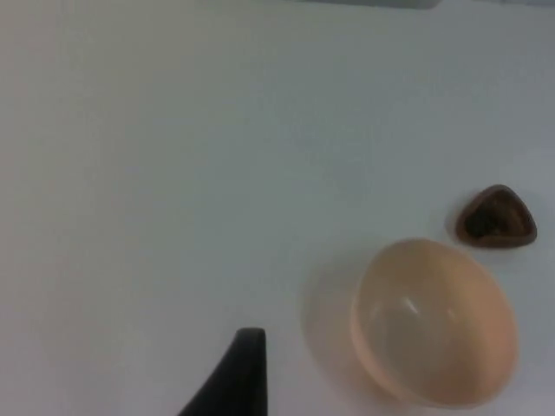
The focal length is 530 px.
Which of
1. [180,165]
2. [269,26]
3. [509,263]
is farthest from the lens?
[269,26]

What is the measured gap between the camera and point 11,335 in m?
0.399

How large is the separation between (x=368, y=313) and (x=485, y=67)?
1.424ft

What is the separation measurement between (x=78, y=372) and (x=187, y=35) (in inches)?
15.22

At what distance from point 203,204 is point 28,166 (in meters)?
0.155

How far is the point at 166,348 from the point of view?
0.426 metres

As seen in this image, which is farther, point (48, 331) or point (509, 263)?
point (509, 263)

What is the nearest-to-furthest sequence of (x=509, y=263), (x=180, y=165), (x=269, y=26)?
(x=180, y=165) < (x=509, y=263) < (x=269, y=26)

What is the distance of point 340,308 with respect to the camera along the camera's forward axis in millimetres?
489

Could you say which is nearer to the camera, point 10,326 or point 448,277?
point 10,326

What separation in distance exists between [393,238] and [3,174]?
1.207 ft

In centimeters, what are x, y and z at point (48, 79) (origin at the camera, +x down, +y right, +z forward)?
(-13.5, -22.7, 52.5)

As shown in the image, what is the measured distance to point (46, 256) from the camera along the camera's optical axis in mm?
436

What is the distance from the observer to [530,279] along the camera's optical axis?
0.571 meters

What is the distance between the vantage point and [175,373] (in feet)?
1.374

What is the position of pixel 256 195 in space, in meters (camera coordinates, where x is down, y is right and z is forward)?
(-0.022, -0.024, 0.525)

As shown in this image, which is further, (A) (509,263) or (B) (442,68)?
(B) (442,68)

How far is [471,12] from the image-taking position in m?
0.799

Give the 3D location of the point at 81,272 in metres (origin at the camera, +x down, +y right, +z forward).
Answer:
(0.045, -0.163, 0.437)

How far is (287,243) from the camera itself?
50.7 cm

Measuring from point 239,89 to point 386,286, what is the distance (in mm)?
267

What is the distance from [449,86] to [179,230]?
1.377ft

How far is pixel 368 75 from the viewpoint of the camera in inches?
26.09
